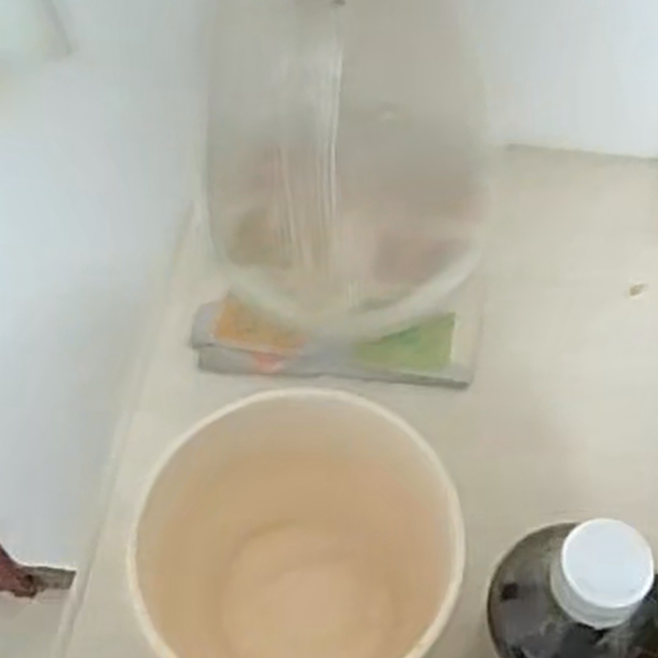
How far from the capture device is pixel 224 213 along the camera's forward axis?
1.357 ft

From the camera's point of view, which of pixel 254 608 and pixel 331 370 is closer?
pixel 254 608

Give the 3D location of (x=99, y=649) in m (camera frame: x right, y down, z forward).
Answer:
(-0.089, 0.125, 0.399)

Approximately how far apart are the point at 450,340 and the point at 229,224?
116 mm

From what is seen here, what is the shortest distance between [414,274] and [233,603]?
6.76 inches

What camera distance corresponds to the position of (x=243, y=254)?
41.7cm

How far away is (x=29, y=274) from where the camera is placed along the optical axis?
114.1cm

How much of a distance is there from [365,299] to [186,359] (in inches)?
3.42

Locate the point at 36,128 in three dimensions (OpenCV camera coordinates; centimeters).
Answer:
(-30.9, -21.4, 109.1)

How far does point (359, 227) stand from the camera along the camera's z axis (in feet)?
1.579

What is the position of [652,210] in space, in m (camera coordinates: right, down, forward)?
(0.162, -0.059, 0.486)

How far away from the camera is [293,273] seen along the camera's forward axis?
0.418 meters

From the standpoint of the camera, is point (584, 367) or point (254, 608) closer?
point (254, 608)

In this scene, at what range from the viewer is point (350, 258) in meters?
0.476

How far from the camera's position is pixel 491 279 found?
0.466m

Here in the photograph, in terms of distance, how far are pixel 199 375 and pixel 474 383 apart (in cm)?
12.5

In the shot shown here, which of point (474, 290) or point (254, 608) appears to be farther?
point (474, 290)

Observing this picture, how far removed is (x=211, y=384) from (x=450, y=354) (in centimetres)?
10.9

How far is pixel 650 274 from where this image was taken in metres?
0.475

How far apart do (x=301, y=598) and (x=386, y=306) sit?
0.141 metres

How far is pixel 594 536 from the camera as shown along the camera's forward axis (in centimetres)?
27.0
